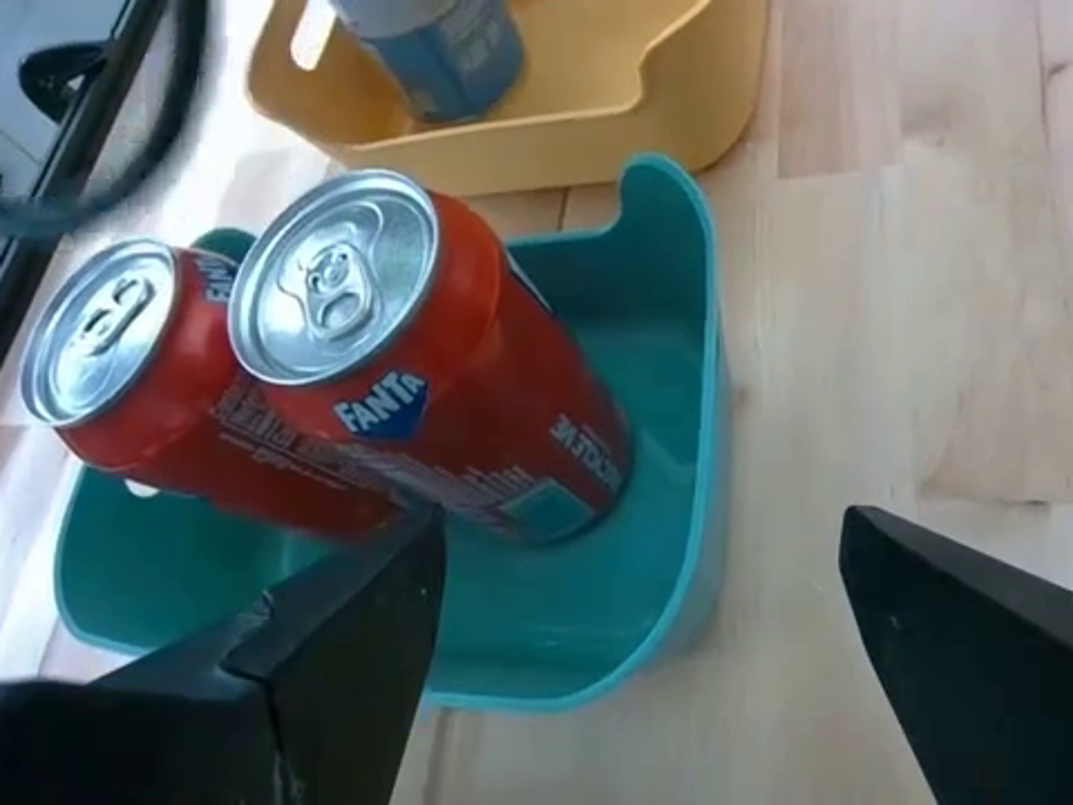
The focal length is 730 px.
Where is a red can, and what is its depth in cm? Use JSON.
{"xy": [412, 356], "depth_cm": 14.7}
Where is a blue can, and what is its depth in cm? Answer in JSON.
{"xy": [448, 45], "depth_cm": 30.0}
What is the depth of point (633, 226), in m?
0.219
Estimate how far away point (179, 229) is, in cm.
41.1
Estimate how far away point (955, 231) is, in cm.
24.0
